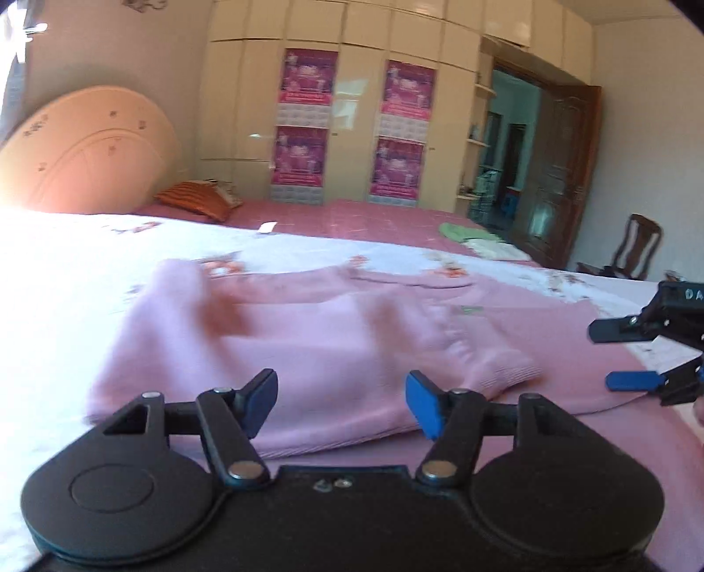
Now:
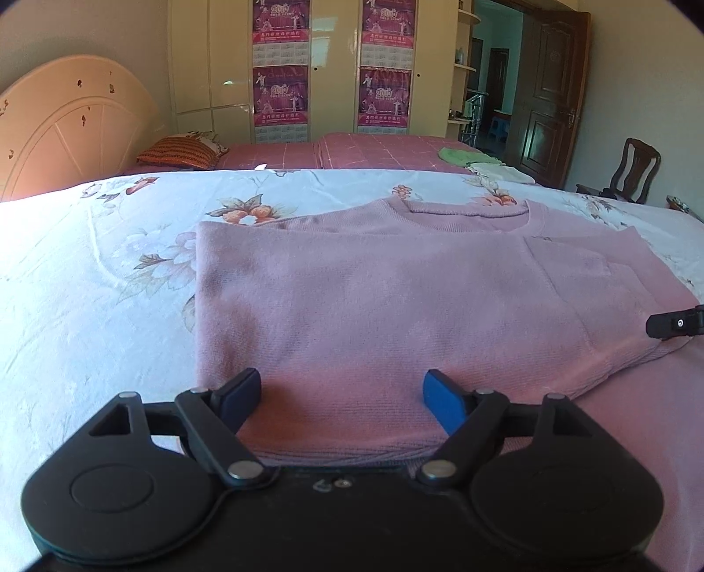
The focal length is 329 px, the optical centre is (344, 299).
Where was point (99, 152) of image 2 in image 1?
[122, 183]
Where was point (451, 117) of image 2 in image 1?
[461, 192]
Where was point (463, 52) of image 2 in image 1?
[478, 127]
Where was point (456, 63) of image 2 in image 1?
[470, 138]
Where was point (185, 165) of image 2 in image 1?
[198, 211]
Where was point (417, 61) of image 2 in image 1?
[431, 134]
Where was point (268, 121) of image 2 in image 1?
[284, 180]
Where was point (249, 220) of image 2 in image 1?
[221, 271]
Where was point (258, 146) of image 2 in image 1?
[271, 204]
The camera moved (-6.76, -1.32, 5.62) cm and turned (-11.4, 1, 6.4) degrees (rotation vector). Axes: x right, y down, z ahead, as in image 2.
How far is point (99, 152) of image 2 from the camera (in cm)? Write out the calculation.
Same point in image 1: (122, 183)
Lens distortion: too large to triangulate
Depth by eye ≈ 100.5 cm
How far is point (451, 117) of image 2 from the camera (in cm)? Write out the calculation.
Same point in image 1: (461, 192)
Lens distortion: too large to triangulate
Depth by eye ≈ 244.9 cm
